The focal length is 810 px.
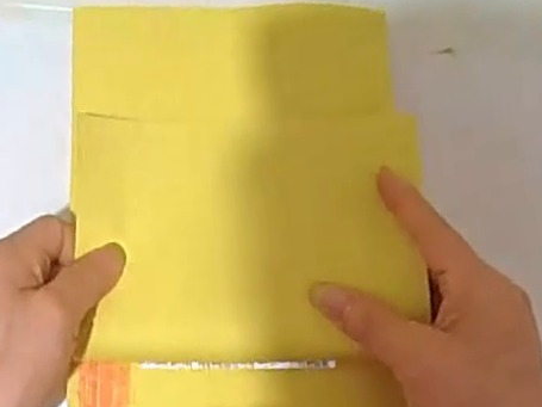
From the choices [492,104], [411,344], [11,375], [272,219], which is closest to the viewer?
[11,375]

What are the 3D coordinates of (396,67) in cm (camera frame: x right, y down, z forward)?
(6.8, -7.5, 45.7)

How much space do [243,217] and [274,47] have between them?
8.4 centimetres

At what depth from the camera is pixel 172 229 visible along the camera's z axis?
1.200ft

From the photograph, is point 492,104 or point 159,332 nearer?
point 159,332

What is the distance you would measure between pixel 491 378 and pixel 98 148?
0.199 metres

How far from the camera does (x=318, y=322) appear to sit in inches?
14.04

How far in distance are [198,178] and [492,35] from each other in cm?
19.5

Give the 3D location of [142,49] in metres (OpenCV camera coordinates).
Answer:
(-0.062, -0.074, 0.387)

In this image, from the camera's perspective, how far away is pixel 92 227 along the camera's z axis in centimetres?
36.2

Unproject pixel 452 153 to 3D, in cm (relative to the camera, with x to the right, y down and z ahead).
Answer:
(9.8, -2.7, 45.5)

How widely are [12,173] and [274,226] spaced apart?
20.0 centimetres

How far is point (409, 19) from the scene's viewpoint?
461 millimetres

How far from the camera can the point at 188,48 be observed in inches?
15.32

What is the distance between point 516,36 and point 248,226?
0.200 m

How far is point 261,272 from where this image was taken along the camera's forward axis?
1.184ft

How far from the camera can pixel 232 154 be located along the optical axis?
378 mm

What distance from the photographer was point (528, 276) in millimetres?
448

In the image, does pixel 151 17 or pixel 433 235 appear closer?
pixel 433 235

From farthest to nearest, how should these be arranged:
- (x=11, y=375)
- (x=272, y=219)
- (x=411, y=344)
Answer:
(x=272, y=219) > (x=411, y=344) > (x=11, y=375)

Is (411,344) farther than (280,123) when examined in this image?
No

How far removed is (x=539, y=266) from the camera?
44.8 cm

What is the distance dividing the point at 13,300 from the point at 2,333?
14mm
